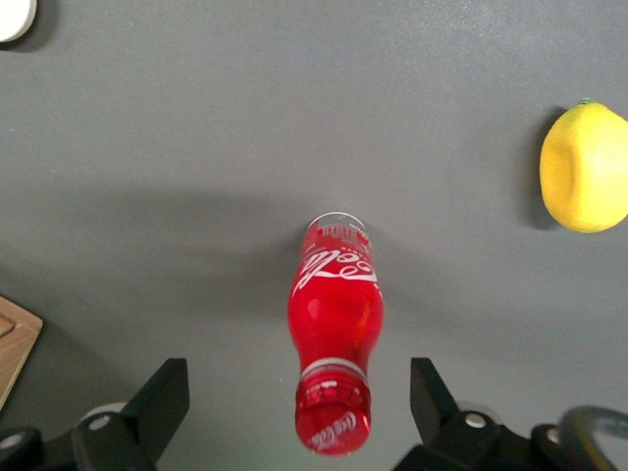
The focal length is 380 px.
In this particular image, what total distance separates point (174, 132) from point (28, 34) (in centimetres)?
11.6

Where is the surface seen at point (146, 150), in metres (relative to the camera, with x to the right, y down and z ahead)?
(-0.131, -0.065, 0.285)

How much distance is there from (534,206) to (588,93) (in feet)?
0.28

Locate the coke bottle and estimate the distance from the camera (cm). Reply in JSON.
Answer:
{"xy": [334, 369], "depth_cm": 14.0}

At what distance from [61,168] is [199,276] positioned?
0.14 metres

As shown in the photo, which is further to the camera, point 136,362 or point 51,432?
point 51,432

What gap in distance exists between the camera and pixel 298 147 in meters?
0.28

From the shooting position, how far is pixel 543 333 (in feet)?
1.06

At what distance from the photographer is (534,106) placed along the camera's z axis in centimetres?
26.4

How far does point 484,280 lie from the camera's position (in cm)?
30.8

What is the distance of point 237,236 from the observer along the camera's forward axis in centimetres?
30.5

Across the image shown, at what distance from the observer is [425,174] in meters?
0.28

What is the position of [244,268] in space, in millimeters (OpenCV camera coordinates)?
(-61, 27, 313)

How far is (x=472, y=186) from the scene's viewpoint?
11.18 inches

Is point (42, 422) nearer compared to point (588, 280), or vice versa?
point (588, 280)

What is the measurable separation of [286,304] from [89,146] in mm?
198

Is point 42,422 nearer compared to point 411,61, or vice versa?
point 411,61

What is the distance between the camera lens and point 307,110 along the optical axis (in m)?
0.27
